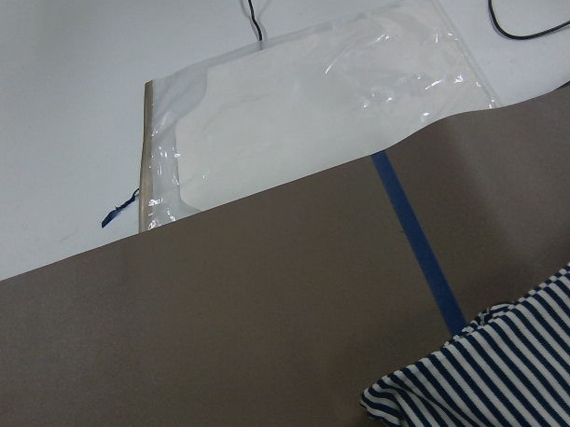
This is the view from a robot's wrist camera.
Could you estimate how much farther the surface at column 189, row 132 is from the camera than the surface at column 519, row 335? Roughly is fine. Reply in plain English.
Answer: I'd say 301 mm.
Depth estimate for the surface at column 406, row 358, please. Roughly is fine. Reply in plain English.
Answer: Roughly 234 mm.
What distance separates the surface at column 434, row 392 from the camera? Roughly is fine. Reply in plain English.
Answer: I'd say 202 mm.
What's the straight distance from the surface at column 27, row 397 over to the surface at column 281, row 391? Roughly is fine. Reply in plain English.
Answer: About 170 mm, straight-line.
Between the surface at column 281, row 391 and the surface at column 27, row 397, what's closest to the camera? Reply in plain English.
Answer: The surface at column 281, row 391, by the look of it.
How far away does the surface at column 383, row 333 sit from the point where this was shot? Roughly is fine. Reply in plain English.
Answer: That's 243 mm.
